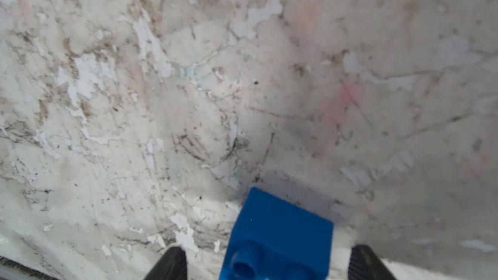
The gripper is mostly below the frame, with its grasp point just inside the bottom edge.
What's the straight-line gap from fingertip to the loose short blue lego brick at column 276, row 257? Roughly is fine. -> It's 1 centimeter.
